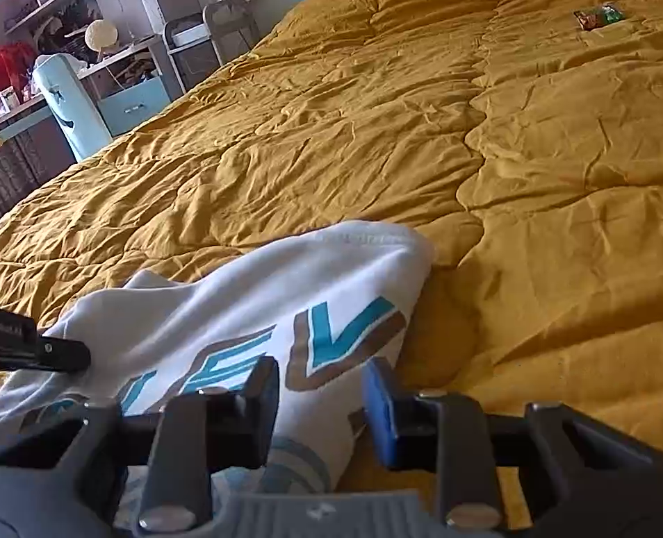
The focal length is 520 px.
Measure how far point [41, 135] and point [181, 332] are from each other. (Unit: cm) 284.0 cm
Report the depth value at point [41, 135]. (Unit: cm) 252.7 cm
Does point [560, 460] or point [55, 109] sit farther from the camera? point [55, 109]
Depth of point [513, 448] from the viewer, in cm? 8.5 cm
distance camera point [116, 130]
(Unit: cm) 204.4 cm
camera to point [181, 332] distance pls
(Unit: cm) 27.2 cm
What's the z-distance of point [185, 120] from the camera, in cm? 105.1 cm
